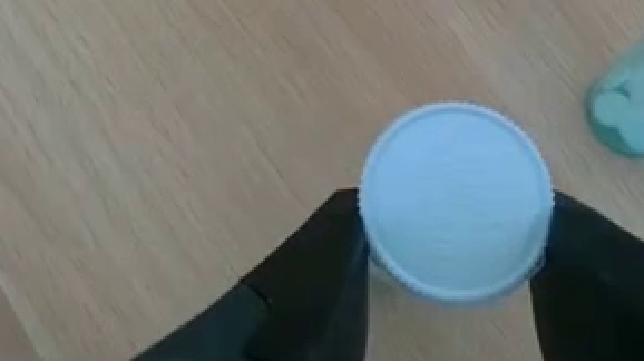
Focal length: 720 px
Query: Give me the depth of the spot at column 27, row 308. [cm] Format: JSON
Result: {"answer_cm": 14.7}
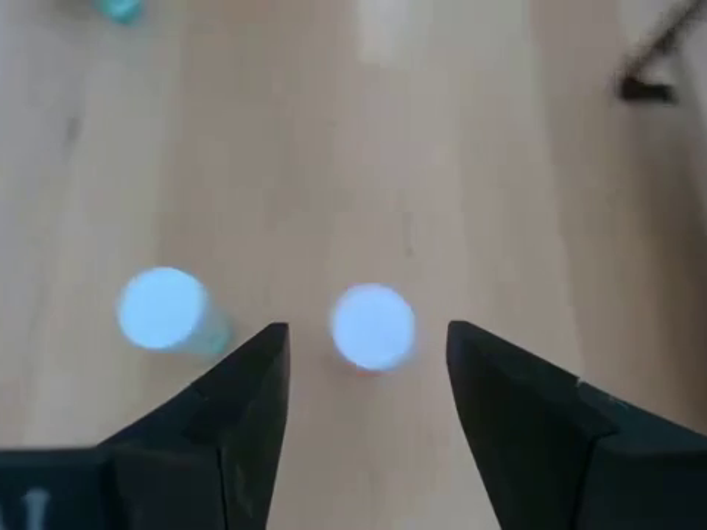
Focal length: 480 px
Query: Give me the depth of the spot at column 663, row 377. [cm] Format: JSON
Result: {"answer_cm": 20.7}
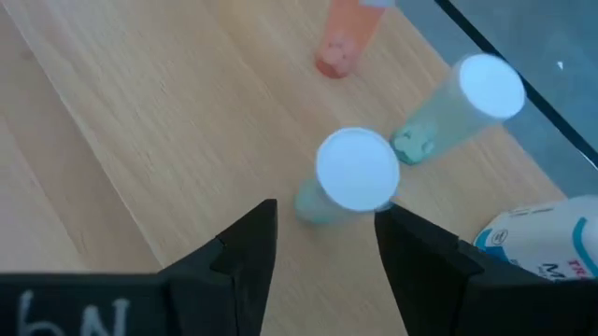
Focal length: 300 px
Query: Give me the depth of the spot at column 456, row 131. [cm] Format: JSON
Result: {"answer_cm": 12.2}
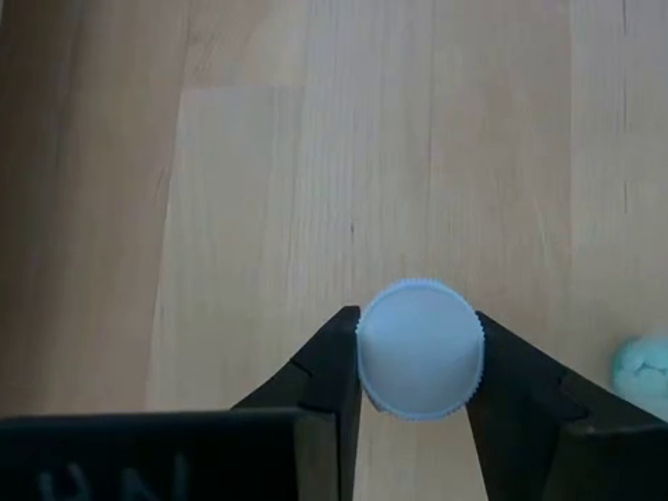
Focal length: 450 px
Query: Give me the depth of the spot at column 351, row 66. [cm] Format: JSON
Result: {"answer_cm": 16.2}
